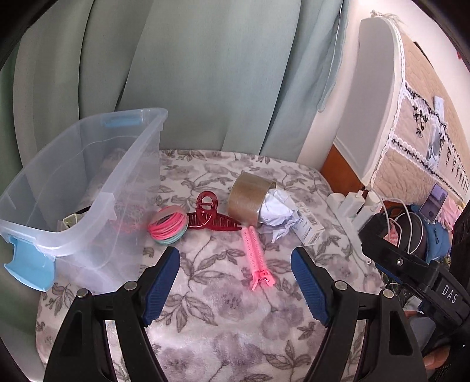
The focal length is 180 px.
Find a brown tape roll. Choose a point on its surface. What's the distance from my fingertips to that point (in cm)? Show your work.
Where the fingertips would meet: pixel (233, 248), depth ≈ 13.1 cm
Brown tape roll: pixel (250, 189), depth ≈ 27.9 cm
Forward = object depth − fingertip depth = 27.9 − 13.1 = 14.8 cm
Right of the fingertips ≈ 2.7 cm
Down from the fingertips ≈ -5.5 cm
Total distance = √(forward² + right² + down²) = √(14.8² + 2.7² + (-5.5)²) = 16.0 cm
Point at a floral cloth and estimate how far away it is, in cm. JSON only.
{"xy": [216, 329], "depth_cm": 18.5}
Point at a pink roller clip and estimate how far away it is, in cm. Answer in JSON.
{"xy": [260, 272], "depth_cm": 23.8}
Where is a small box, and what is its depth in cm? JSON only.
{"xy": [307, 227], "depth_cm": 29.0}
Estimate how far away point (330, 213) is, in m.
0.384
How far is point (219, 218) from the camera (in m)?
0.313
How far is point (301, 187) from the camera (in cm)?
44.3
